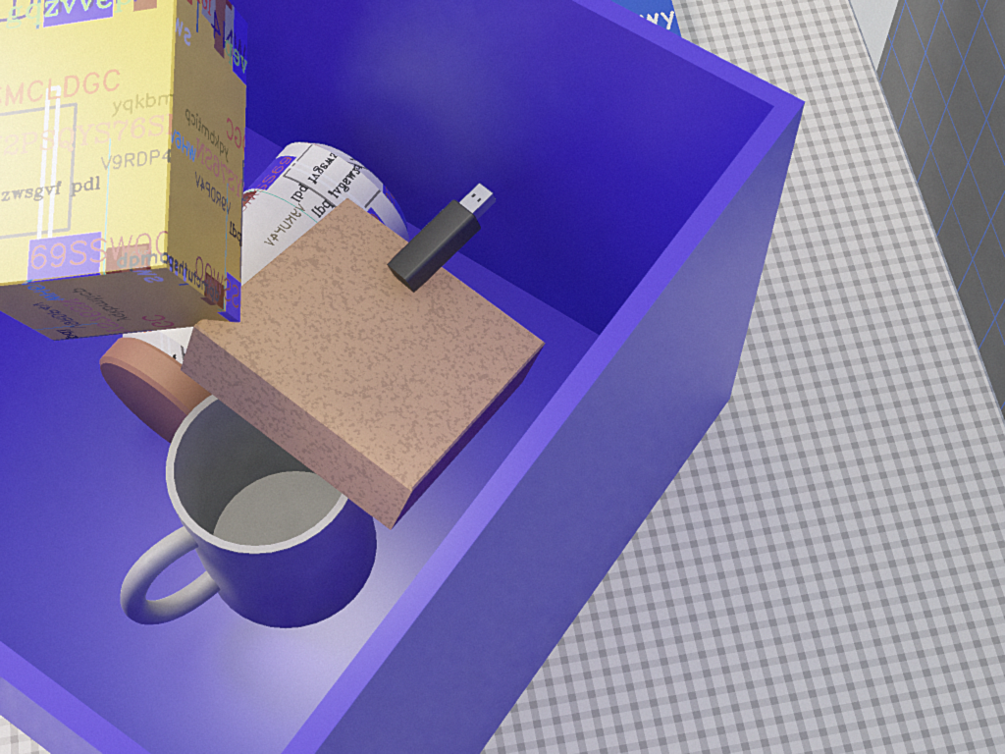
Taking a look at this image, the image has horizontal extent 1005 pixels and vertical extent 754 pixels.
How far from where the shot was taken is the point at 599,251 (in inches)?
26.59

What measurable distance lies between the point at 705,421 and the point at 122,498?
10.28 inches

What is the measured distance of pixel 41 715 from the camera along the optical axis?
1.525ft

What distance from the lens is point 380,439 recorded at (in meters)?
0.582

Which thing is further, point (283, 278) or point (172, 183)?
point (283, 278)

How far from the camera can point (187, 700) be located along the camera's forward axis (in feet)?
2.156

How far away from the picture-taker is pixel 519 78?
0.608 meters

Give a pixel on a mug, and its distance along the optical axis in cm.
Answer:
(252, 511), 69.2 cm

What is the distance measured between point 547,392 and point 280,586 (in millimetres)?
164

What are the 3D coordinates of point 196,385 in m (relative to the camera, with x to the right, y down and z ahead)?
(-0.127, 0.003, 0.652)

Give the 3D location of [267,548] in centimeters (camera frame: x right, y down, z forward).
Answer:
(-8.9, 6.5, 59.5)

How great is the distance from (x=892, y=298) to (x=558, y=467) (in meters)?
0.305

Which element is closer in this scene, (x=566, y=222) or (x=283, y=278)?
(x=283, y=278)

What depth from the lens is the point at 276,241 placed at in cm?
67.5

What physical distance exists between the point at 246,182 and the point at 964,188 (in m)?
0.559

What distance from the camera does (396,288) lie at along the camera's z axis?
0.630 meters

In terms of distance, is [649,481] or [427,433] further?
[649,481]

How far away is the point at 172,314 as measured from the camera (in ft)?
1.908

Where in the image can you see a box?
[362, 362]
